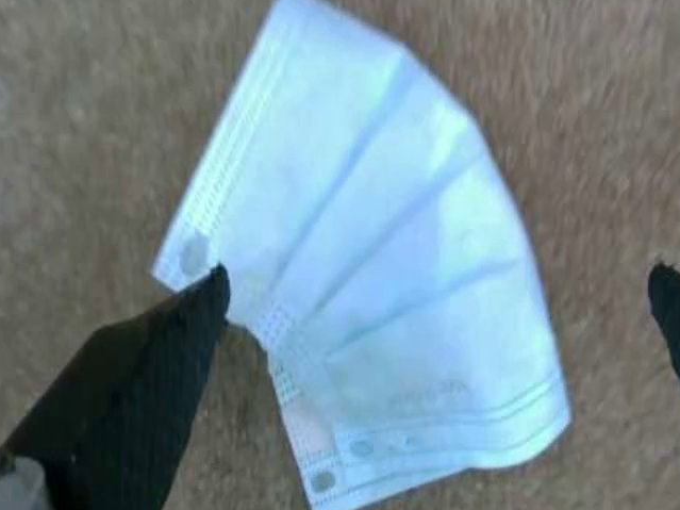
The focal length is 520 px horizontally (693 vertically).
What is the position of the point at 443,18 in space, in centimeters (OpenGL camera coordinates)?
(3.3, 5.7, -16.5)

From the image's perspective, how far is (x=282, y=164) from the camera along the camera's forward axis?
161 mm

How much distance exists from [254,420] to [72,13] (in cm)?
12.5

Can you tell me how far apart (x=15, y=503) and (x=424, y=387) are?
0.357 ft

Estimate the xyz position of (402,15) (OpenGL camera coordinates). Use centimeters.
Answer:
(2.1, 5.8, -16.8)

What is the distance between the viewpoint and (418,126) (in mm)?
149

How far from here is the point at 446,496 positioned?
162 millimetres

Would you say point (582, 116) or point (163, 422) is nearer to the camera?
point (163, 422)

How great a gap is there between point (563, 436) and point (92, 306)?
0.163 m

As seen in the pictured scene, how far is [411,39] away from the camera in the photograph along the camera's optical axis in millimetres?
167

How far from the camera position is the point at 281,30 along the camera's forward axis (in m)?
0.163

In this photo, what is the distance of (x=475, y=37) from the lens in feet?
0.534

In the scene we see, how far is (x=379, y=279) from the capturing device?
0.154m

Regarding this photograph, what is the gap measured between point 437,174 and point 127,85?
11.3cm

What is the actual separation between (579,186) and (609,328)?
3.5 cm

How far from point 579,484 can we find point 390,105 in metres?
0.107

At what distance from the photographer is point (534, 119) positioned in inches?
6.23

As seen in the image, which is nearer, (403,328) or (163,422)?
(163,422)

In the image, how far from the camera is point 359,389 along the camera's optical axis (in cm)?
15.9

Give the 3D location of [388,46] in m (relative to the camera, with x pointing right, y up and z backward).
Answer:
(0.015, 0.047, -0.156)
